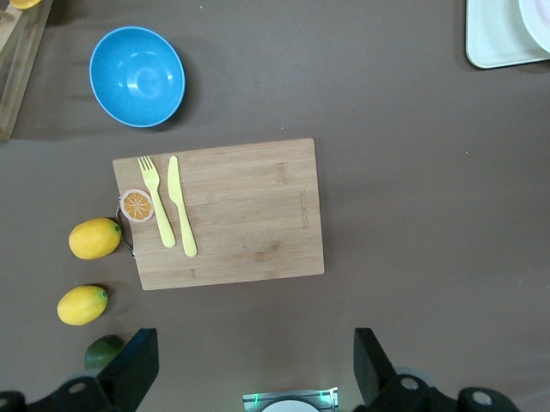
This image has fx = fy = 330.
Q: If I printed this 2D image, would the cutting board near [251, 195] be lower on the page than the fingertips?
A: no
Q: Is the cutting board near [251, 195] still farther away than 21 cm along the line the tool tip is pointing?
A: yes
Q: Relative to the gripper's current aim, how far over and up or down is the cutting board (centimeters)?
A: left: 3.4 cm / up: 5.2 cm
